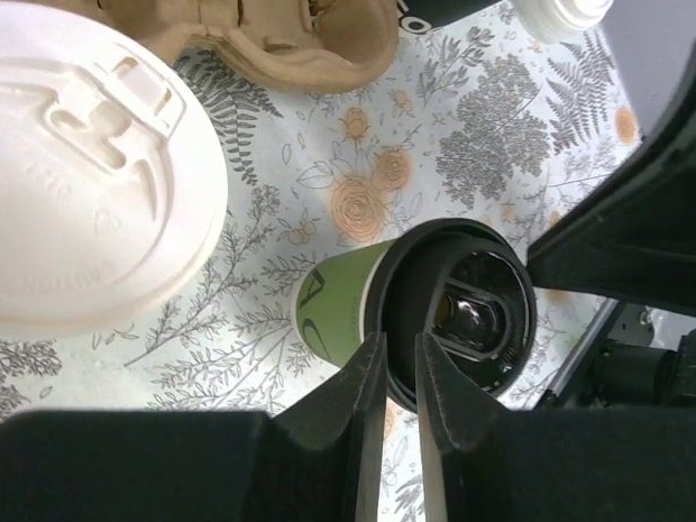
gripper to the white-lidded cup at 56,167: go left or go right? The white-lidded cup at 56,167? left.
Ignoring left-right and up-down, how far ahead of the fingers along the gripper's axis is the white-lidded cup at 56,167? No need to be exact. 2 cm.
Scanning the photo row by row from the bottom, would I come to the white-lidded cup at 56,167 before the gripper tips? No.
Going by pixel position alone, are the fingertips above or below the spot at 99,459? The fingertips appear above the spot at 99,459 in the picture.
